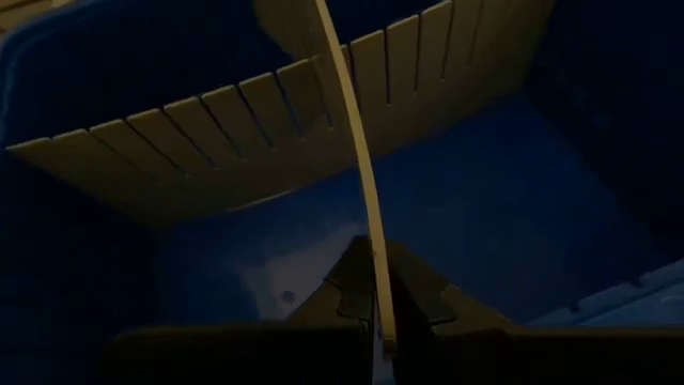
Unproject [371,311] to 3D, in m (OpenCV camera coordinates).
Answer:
(0.005, 0.022, 0.065)

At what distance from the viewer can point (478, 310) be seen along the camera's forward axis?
6.3 centimetres

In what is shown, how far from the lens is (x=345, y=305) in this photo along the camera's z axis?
0.212 feet

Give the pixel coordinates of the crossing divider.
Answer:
(214,139)

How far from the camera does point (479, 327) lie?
5.7 centimetres

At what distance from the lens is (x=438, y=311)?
63 millimetres

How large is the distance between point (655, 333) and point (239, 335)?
0.138 ft

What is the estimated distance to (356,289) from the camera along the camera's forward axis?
0.233 ft

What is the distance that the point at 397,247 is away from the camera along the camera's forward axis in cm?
9.7

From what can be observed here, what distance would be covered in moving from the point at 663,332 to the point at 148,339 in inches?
2.06

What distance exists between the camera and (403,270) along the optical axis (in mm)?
81

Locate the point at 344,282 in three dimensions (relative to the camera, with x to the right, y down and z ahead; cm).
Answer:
(0.0, 1.9, 7.5)

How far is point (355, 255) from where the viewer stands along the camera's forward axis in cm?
9.1
